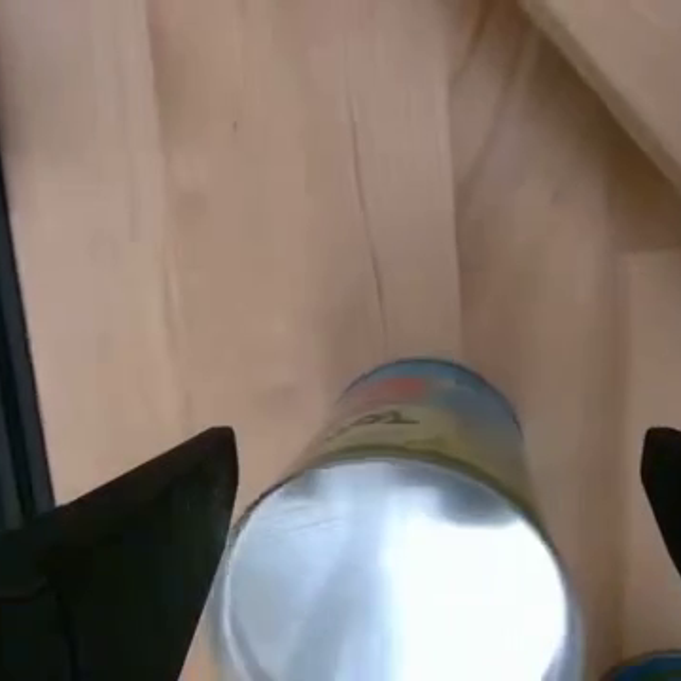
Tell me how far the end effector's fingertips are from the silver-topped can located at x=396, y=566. I'd put it at 2.3 centimetres.
